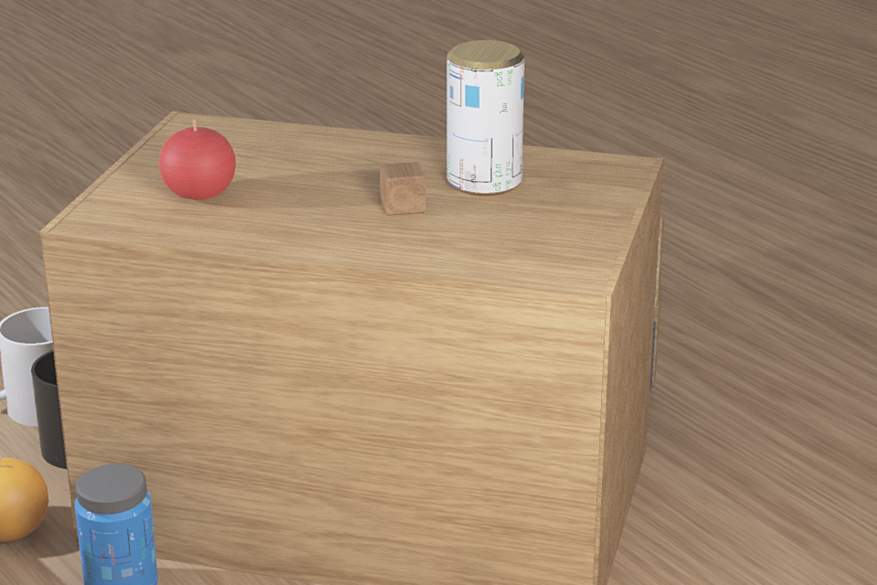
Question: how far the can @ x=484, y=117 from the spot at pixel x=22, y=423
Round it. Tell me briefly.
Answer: Somewhere around 0.6 m.

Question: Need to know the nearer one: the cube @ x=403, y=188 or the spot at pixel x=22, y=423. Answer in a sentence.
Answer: It's the cube @ x=403, y=188.

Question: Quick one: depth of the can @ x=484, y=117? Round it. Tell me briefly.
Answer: About 1.5 m from the camera.

